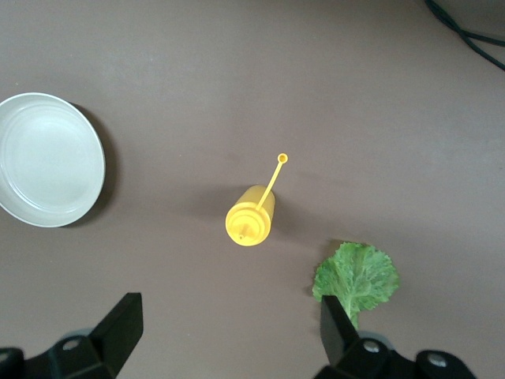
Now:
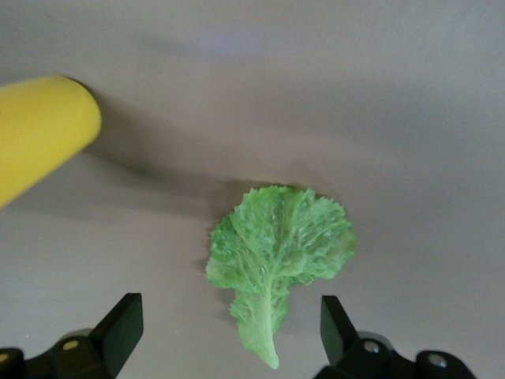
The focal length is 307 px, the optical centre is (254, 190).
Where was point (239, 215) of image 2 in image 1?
[337, 254]
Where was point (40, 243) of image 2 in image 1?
[221, 269]
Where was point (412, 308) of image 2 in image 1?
[439, 336]
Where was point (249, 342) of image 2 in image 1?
hidden
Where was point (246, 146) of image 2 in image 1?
[340, 222]
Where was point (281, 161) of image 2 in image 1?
[357, 231]
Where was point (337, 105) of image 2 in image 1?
[385, 205]
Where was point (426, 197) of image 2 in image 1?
[436, 256]
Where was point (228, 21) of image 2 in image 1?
[337, 168]
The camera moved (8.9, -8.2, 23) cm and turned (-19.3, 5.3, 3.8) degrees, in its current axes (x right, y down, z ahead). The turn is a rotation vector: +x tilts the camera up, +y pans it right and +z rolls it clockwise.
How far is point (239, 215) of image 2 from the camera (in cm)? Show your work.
In image 1: (337, 254)
Lens distortion: small
With the camera's turn undone = (337, 254) rotated by (19.3, -5.3, -3.8) degrees = (307, 145)
Disparity in y = 145 - 215 = -70 px
Pixels from centre = 145 - 190 = -45 px
Depth = (focal length × move down - pixels from centre × move ahead) / disparity = (307 × (-8.2) - (-45) × 23) / (-70) = (-2517.4 - (-1035)) / (-70) = -1482.4 / (-70) = 21.2 cm
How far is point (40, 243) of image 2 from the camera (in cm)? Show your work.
In image 1: (221, 269)
Lens distortion: small
With the camera's turn undone = (221, 269) rotated by (19.3, -5.3, -3.8) degrees = (195, 167)
Disparity in x = 195 - 40 = 155 px
Pixels from centre = 195 - 254 = -59 px
Depth = (focal length × move right - pixels from centre × move ahead) / disparity = (307 × 8.9 - (-59) × 23) / 155 = (2732.3 - (-1357)) / 155 = 4089.3 / 155 = 26.4 cm
